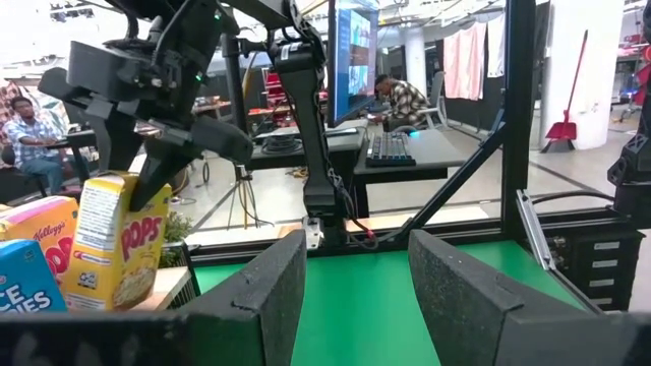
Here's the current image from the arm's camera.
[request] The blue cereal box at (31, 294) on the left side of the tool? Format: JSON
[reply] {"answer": true}
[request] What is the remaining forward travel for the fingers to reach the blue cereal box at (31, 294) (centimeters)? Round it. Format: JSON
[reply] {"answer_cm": 8}
